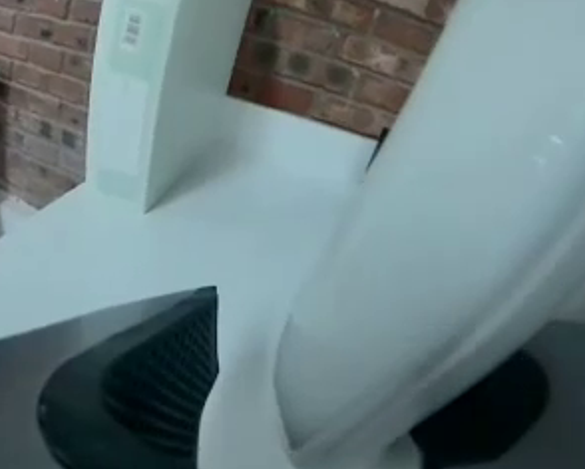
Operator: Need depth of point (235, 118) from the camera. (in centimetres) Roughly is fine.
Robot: 47
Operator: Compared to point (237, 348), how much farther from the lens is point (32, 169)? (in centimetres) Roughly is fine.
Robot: 46
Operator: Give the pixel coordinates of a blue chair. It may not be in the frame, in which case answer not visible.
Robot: not visible
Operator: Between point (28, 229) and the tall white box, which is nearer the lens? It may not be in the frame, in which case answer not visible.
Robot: tall white box
